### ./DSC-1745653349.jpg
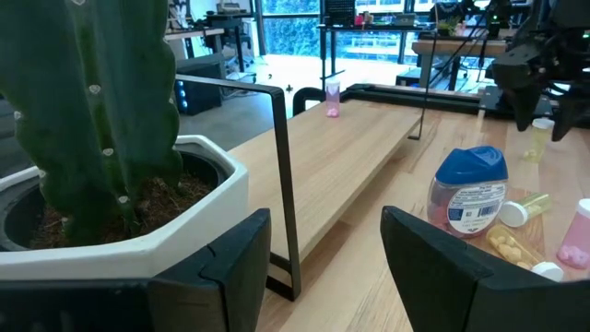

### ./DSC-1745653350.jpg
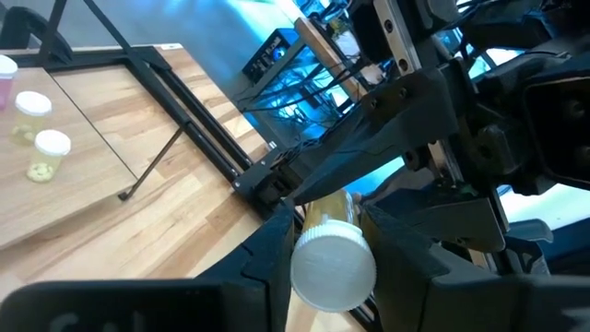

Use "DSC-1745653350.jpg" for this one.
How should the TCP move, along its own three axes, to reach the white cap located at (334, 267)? right by 1 millimetre; down by 2 millimetres; back by 24 millimetres
